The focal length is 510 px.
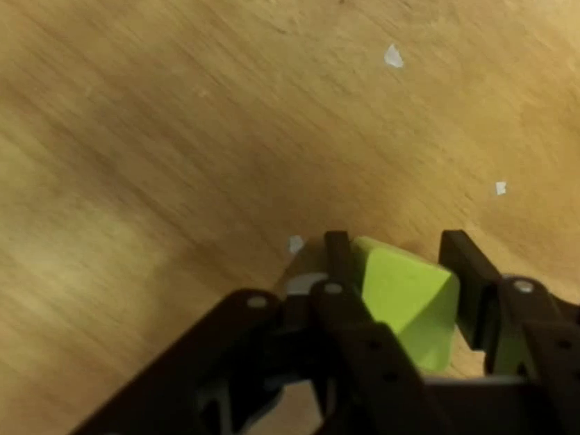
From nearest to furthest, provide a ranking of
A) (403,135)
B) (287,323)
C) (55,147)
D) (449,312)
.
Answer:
(287,323) < (449,312) < (55,147) < (403,135)

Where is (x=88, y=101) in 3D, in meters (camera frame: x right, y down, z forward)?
(-0.073, -0.042, 0.190)

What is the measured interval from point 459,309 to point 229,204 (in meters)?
0.096

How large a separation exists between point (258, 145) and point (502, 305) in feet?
0.378

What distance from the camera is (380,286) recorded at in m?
0.156

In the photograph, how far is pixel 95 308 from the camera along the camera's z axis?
7.67 inches

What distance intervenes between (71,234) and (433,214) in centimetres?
14.4

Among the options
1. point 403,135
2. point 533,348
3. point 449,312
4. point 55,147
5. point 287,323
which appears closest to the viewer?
point 533,348

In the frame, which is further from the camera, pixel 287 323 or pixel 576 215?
pixel 576 215

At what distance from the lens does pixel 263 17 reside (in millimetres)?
199

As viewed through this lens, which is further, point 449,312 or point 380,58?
point 380,58

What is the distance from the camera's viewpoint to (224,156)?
0.655 ft

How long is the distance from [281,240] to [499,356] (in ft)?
0.342

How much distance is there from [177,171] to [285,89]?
53mm

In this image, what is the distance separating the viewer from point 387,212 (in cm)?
21.2

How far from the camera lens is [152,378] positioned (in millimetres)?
93

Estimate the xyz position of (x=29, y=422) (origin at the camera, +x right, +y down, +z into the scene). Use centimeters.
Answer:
(-9.7, 7.7, 19.4)

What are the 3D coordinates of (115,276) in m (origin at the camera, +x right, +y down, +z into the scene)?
(-0.066, 0.023, 0.195)

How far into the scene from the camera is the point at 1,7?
0.183m

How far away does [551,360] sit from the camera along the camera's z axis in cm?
9.0

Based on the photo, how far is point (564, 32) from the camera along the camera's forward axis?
0.735ft

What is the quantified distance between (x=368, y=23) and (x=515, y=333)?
147 millimetres

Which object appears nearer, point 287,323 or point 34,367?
point 287,323
